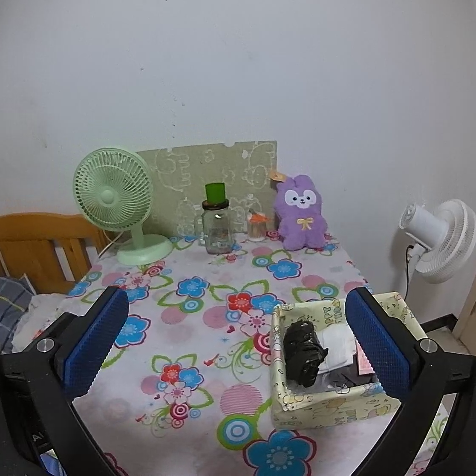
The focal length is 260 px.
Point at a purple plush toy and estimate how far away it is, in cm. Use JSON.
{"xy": [303, 226], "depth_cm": 68.6}
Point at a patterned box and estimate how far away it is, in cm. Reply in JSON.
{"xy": [364, 402], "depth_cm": 20.4}
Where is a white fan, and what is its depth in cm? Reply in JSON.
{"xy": [445, 234], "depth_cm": 62.8}
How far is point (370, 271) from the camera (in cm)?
90.3
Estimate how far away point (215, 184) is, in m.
0.68
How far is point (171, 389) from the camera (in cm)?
31.5
